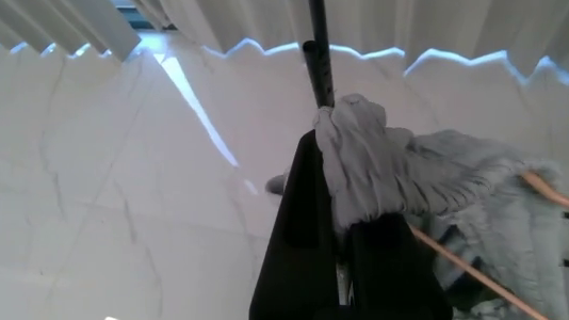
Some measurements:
Estimate how far from the lens the spot at pixel (80, 0) is. Give it in m. Answer: 1.46 m
what is distance of the spot at pixel (243, 133) to the camera
Give it in m. Answer: 1.40 m
How far off is the spot at pixel (222, 100) from whoever took this picture? Give it in m. Answer: 1.49 m
